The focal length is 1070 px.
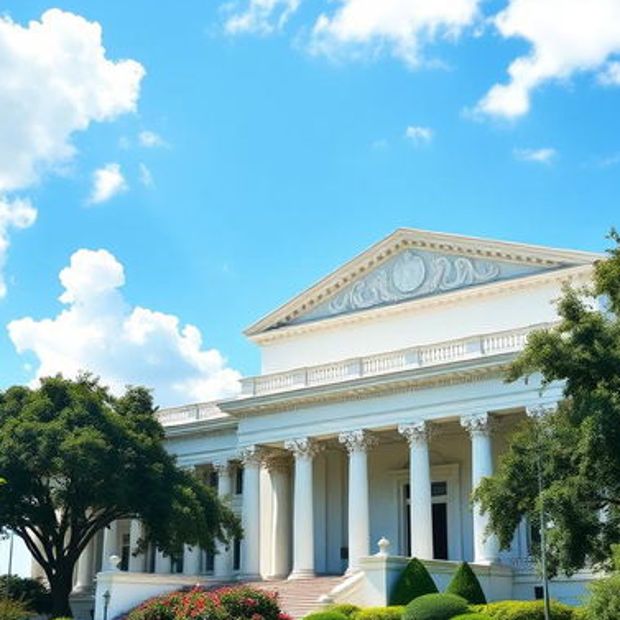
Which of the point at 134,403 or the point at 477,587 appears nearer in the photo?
the point at 477,587

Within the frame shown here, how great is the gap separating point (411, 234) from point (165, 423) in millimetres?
18029

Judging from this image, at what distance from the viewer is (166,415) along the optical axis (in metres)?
60.6

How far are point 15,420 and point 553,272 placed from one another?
24460 millimetres

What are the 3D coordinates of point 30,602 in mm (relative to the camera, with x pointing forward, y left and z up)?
(53899, 13408, -14042)

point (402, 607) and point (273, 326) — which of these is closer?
point (402, 607)

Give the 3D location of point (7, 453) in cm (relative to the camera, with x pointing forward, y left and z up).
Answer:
(4569, 1243, -585)

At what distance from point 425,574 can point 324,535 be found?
15.7 m

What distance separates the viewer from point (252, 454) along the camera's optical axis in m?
53.4

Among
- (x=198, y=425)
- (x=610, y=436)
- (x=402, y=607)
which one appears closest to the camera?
(x=610, y=436)

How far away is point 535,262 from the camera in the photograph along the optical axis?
161 ft

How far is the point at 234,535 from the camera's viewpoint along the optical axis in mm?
53656

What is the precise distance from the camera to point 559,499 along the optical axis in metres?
30.2

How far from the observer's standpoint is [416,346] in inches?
1962

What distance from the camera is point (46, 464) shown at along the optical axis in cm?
4571

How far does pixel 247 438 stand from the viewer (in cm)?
5364

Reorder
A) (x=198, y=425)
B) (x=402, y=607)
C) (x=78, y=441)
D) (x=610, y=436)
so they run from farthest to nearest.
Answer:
(x=198, y=425) → (x=78, y=441) → (x=402, y=607) → (x=610, y=436)

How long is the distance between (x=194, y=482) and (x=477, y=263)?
55.2 ft

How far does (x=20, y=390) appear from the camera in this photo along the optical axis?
50440 millimetres

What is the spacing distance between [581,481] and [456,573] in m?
11.6

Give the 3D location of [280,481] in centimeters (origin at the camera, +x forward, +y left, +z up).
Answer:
(5532, 146, -863)

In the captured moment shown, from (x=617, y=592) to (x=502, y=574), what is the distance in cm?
1858

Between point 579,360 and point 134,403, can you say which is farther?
point 134,403
